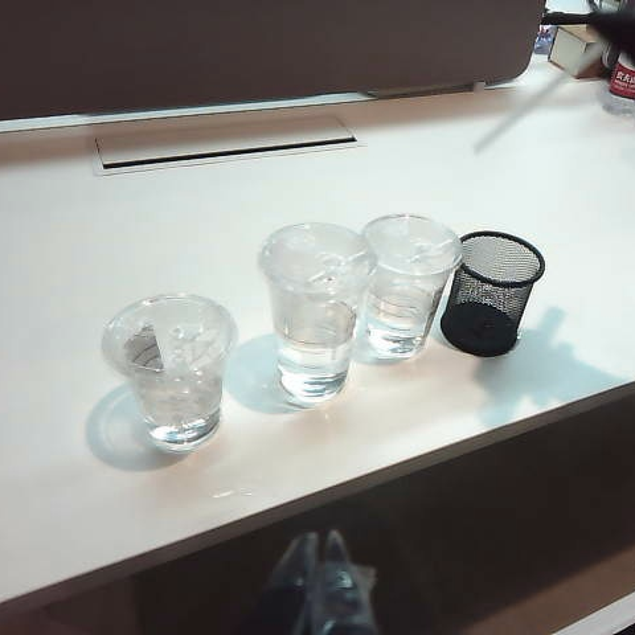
| jaw tips to the small coffee cup forward along the tool axis (millimeters) | 309 |
| lateral correction for the small coffee cup | left |
